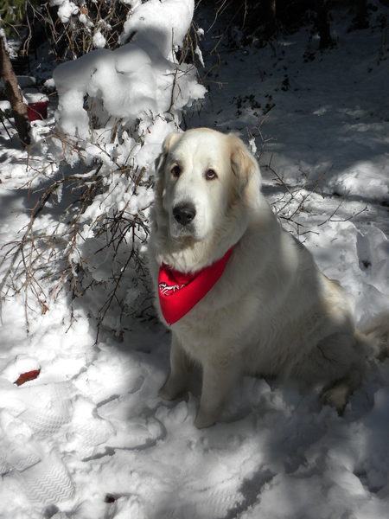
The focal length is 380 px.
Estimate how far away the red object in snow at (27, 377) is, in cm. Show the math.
Edge pixels: (14, 382), (40, 371)
Real size ~ 19.0 cm
Apparent size = sqrt((40 - 14)**2 + (382 - 371)**2) = 28 px
Depth = focal length * real size / apparent size = 380 * 19.0 / 28 = 257.9 cm
